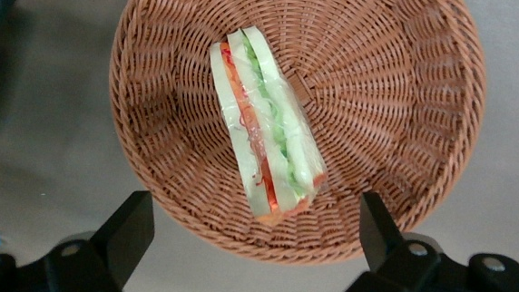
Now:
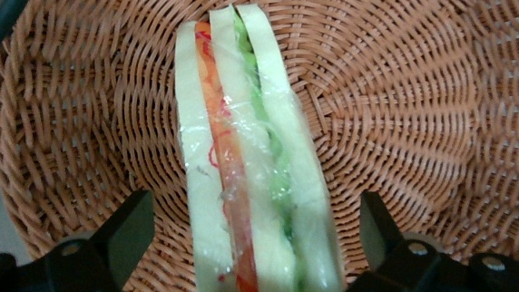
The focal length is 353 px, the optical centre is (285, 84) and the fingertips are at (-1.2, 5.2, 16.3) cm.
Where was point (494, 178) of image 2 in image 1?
[427, 112]
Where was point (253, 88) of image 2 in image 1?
[259, 80]
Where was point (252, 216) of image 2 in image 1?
[265, 146]
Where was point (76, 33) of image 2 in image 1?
[150, 61]
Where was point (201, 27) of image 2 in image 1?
[224, 46]
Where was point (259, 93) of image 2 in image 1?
[263, 82]
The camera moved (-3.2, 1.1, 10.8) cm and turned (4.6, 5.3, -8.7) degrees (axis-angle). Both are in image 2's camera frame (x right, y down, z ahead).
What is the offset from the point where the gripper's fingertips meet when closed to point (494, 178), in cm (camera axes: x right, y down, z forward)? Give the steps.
Same point in image 1: (427, 112)
Lens distortion: small
Without the rotation = (427, 112) rotated by (-4.6, -5.3, 8.7) degrees = (384, 158)
Parallax in x = 384 − 494 = -110 px
Pixels from centre = 384 − 285 = 99 px
Depth = (focal length × move right − pixels from centre × move ahead) / parallax = (353 × (-3.2) − 99 × 10.8) / (-110) = (-1129.6 − 1069.2) / (-110) = -2198.8 / (-110) = 20.0 cm
Right of the camera = (x − centre x) × depth / focal length = (494 − 285) × 20.0 / 353 = 11.8 cm
Down from the camera = (y − centre y) × depth / focal length = (178 − 84) × 20.0 / 353 = 5.3 cm
Offset = (right, down, depth) − fingertips = (11.8, 5.3, 20.0) − (-1.2, 5.2, 16.3) = (13.0, 0.1, 3.7) cm
If I closed now, would that point be between the fingertips? no
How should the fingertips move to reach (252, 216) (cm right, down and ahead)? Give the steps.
Same point in image 1: (265, 146)
Lens distortion: small
Without the rotation = (265, 146) rotated by (-4.6, -5.3, 8.7) degrees = (220, 170)
Parallax in y = 170 − 216 = -46 px
Pixels from centre = 170 − 84 = 86 px
Depth = (focal length × move down − pixels from centre × move ahead) / parallax = (353 × 1.1 − 86 × 10.8) / (-46) = (388.3 − 928.8) / (-46) = -540.5 / (-46) = 11.8 cm
Right of the camera = (x − centre x) × depth / focal length = (252 − 285) × 11.8 / 353 = -1.1 cm
Down from the camera = (y − centre y) × depth / focal length = (216 − 84) × 11.8 / 353 = 4.4 cm
Offset = (right, down, depth) − fingertips = (-1.1, 4.4, 11.8) − (-1.2, 5.2, 16.3) = (0.1, -0.8, -4.5) cm
If I closed now, would that point be between the fingertips? maybe
